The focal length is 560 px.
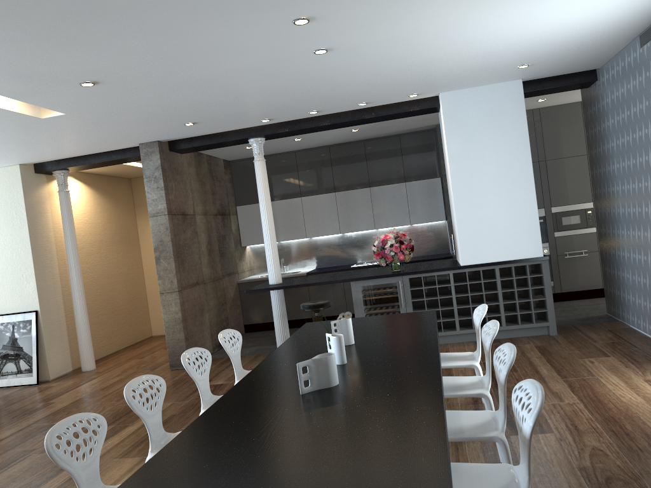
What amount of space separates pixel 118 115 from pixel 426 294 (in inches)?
163

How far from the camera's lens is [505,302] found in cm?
670

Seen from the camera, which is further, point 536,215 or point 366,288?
point 366,288

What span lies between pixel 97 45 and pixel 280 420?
2.80 metres

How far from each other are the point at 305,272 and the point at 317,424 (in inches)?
279

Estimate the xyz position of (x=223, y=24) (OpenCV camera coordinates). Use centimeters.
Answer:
(-67, -145, 372)

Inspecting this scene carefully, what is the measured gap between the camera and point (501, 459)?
10.5 feet

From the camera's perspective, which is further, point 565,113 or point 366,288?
point 565,113

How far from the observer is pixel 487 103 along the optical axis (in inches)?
258

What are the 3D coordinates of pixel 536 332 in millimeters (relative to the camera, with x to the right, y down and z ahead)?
(2509, 1045, 6692)

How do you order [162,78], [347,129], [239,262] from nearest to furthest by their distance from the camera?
[162,78] → [347,129] → [239,262]

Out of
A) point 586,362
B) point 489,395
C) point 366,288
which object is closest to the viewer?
point 489,395

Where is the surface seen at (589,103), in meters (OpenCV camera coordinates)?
(3.29, -1.74, 7.01)

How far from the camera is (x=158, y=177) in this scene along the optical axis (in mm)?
7314

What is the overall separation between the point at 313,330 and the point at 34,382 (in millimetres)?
4848

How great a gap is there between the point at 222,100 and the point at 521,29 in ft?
9.43

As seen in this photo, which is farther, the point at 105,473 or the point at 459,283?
the point at 459,283

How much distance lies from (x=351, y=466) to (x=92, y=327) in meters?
7.82

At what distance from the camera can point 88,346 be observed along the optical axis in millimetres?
8109

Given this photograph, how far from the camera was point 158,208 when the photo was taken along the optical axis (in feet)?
24.1

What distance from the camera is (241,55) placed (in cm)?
439

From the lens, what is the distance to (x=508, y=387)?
16.1 feet

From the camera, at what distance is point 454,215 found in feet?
22.4
